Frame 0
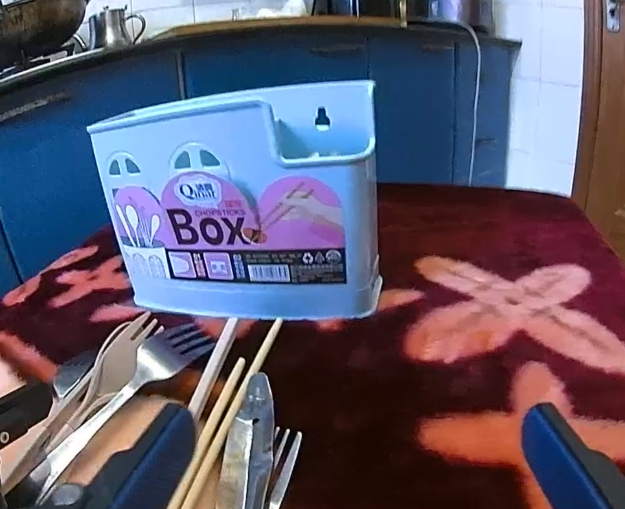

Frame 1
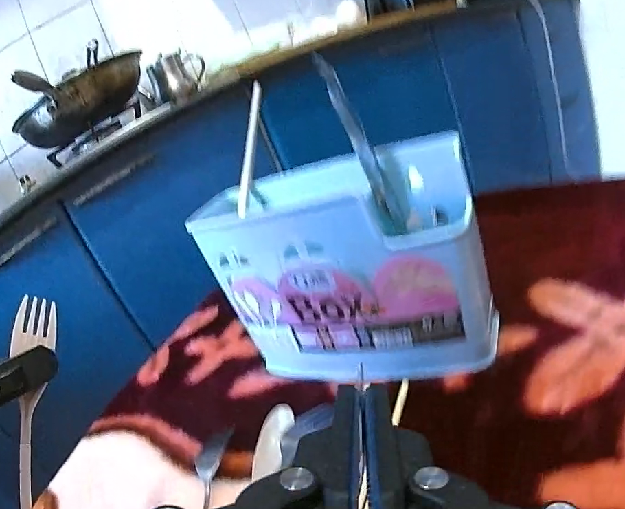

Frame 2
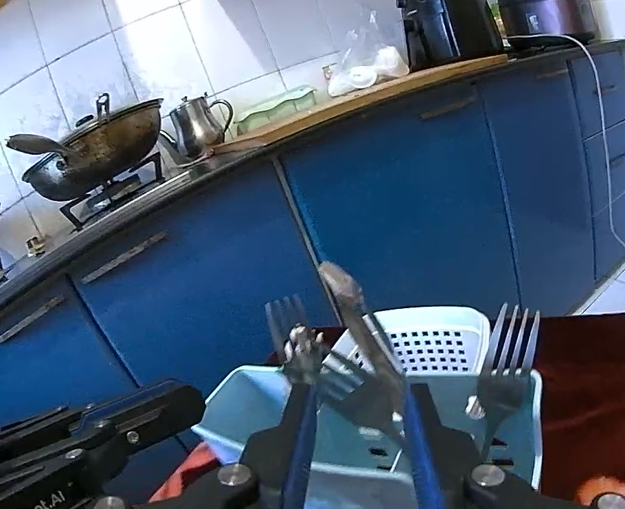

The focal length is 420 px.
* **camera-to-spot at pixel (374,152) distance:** 0.74 metres.
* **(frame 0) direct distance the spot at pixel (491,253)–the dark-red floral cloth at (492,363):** 0.15 metres.
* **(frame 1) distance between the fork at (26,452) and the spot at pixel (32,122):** 0.78 metres.
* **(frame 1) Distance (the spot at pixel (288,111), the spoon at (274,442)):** 0.65 metres.
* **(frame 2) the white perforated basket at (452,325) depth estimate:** 0.33 metres.
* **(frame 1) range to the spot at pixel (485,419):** 0.21 metres.
